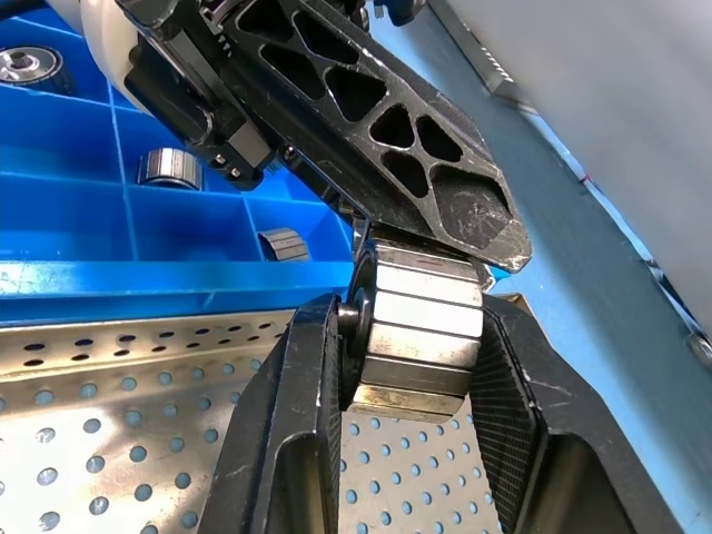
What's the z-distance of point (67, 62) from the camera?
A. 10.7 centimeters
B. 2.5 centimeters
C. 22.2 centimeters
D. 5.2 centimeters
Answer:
C
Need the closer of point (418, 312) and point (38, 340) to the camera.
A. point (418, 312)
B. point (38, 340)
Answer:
A
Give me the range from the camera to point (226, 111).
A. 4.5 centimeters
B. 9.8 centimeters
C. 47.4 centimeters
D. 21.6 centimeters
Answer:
B
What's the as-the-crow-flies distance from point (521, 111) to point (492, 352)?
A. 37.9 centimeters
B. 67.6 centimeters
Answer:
B
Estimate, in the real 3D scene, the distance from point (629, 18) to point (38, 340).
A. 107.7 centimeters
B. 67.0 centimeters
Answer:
B
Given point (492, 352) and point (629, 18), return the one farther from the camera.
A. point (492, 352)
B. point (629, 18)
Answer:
B
